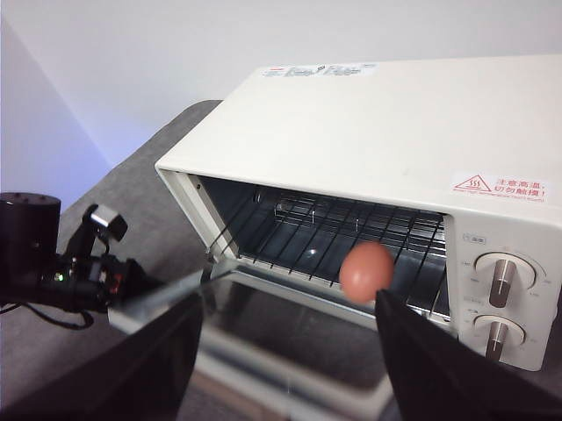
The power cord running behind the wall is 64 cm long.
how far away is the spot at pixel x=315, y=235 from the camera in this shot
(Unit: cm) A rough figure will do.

From the viewpoint of this photo, the spot at pixel x=315, y=235 is 53 cm away.

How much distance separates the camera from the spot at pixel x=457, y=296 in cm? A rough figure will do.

The z-distance from the camera to the spot at pixel x=457, y=296 is 31 cm.

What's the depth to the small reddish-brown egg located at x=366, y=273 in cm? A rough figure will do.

The distance between the lens and the small reddish-brown egg located at x=366, y=273 is 35 cm.

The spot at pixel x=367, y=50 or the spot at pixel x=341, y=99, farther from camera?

Comparing how far the spot at pixel x=367, y=50 and the spot at pixel x=341, y=99 are from the camera, the farther is the spot at pixel x=367, y=50.

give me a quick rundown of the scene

A white countertop oven sits on a dark surface with its front open, showing a wire rack inside. A reddish-brown egg is in front of the opening, and two blurry dark gripper fingers come in from the bottom edge. A black mechanical device with a cable is on the left.

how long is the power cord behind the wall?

The power cord is 64 cm long.

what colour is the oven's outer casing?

The oven's casing is white.

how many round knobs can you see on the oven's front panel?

Two knobs

